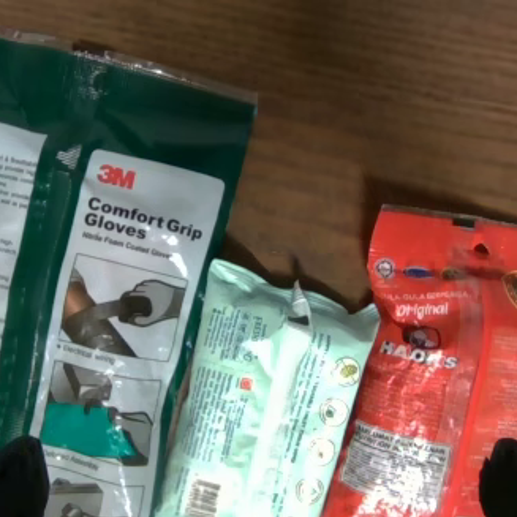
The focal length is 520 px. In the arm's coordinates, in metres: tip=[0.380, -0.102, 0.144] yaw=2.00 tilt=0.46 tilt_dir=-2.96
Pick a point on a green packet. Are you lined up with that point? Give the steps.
Green packet: pixel (283, 345)
Going straight down, the gripper lands at: (222, 359)
Offset right in the picture ≈ 0.027 m
Offset up in the picture ≈ 0.006 m
Picture right, in the arm's axes = (cos(yaw), sin(yaw)) = (cos(2.00), sin(2.00)) = (-0.416, 0.909)
Picture up, in the arm's axes = (-sin(yaw), cos(yaw)) = (-0.909, -0.416)
Move = offset right × picture right + offset up × picture up = 0.027 × (-0.416, 0.909) + 0.006 × (-0.909, -0.416) = (-0.017, 0.022) m
Goal = tip + move = (0.380, -0.102) + (-0.017, 0.022) = (0.363, -0.080) m
Distance to move = √((-0.017)² + 0.022²) = 0.028 m
Lined up (within 0.02 m)? 0.028 ≥ 0.02, so no
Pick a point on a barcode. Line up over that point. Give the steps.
Barcode: pixel (203, 497)
Going straight down, the gripper lands at: (222, 359)
Offset right in the picture ≈ -0.008 m
Offset up in the picture ≈ -0.062 m
Picture right, in the arm's axes = (cos(yaw), sin(yaw)) = (cos(2.00), sin(2.00)) = (-0.416, 0.909)
Picture up, in the arm's axes = (-sin(yaw), cos(yaw)) = (-0.909, -0.416)
Move = offset right × picture right + offset up × picture up = -0.008 × (-0.416, 0.909) + (-0.062) × (-0.909, -0.416) = (0.060, 0.019) m
Goal = tip + move = (0.380, -0.102) + (0.060, 0.019) = (0.440, -0.083) m
Distance to move = √(0.060² + 0.019²) = 0.063 m
Lined up to begin with (within 0.02 m)? 0.063 ≥ 0.02, so no
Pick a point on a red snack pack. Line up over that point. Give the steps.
Red snack pack: pixel (476, 279)
Going straight down, the gripper lands at: (222, 359)
Offset right in the picture ≈ 0.115 m
Offset up in the picture ≈ 0.037 m
Picture right, in the arm's axes = (cos(yaw), sin(yaw)) = (cos(2.00), sin(2.00)) = (-0.416, 0.909)
Picture up, in the arm's axes = (-sin(yaw), cos(yaw)) = (-0.909, -0.416)
Move = offset right × picture right + offset up × picture up = 0.115 × (-0.416, 0.909) + 0.037 × (-0.909, -0.416) = (-0.081, 0.089) m
Goal = tip + move = (0.380, -0.102) + (-0.081, 0.089) = (0.299, -0.013) m
Distance to move = √((-0.081)² + 0.089²) = 0.120 m
Lined up to begin with (within 0.02 m)? 0.120 ≥ 0.02, so no
